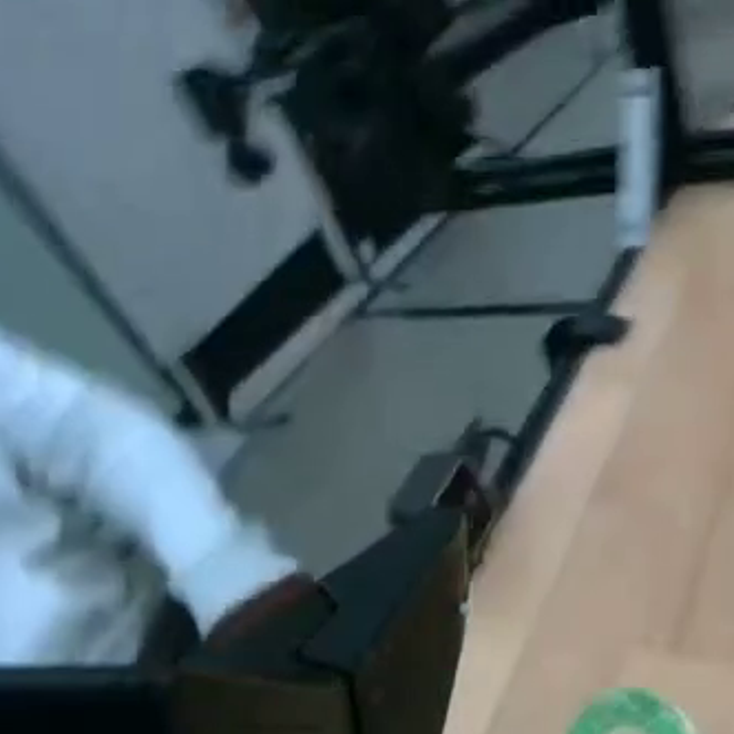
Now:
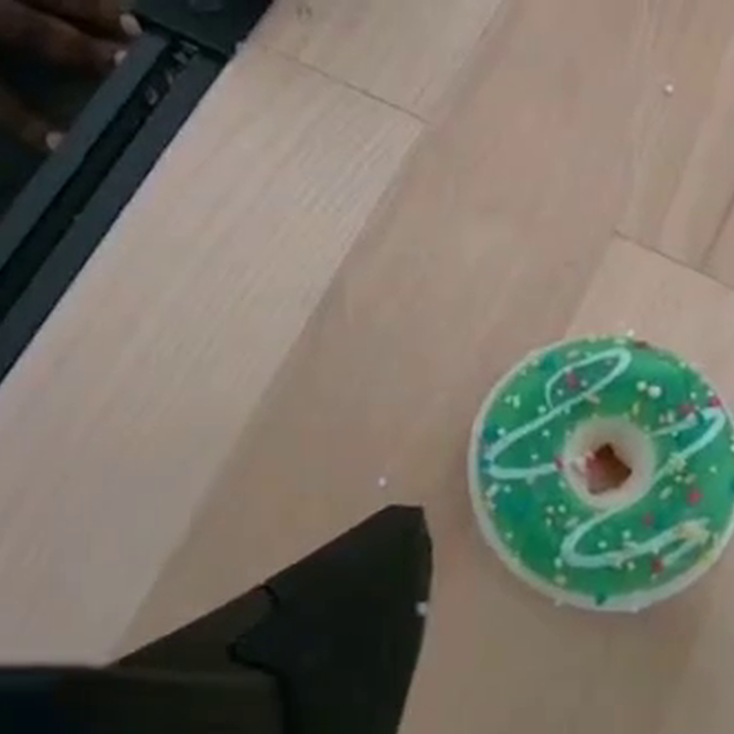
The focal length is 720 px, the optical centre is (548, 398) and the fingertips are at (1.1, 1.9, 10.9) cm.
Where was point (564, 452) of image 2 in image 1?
out of view
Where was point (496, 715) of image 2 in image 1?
out of view
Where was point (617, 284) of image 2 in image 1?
[634, 668]
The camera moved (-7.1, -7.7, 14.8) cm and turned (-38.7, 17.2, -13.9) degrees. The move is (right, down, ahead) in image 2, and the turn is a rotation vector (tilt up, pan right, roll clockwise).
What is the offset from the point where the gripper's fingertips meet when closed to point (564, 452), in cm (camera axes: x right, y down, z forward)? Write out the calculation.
In image 1: out of view, so can't triangulate
Estimated depth ~ 11.6 cm
Right of the camera = (x - centre x) * depth / focal length = (564 - 548) * 11.6 / 720 = 0.3 cm
Down from the camera = (y - centre y) * depth / focal length = (452 - 398) * 11.6 / 720 = 0.9 cm
From the fingertips = (right, down, depth) - fingertips = (0.3, 0.9, 11.6) - (1.1, 1.9, 10.9) = (-0.8, -1.0, 0.7) cm
Between the fingers? maybe
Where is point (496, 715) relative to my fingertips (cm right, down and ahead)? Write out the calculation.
In image 1: out of view, so can't triangulate
Estimated depth ~ 12.0 cm
Right of the camera = (x - centre x) * depth / focal length = (496 - 548) * 12.0 / 720 = -0.9 cm
Down from the camera = (y - centre y) * depth / focal length = (715 - 398) * 12.0 / 720 = 5.3 cm
From the fingertips = (right, down, depth) - fingertips = (-0.9, 5.3, 12.0) - (1.1, 1.9, 10.9) = (-2.0, 3.4, 1.1) cm
Between the fingers? no
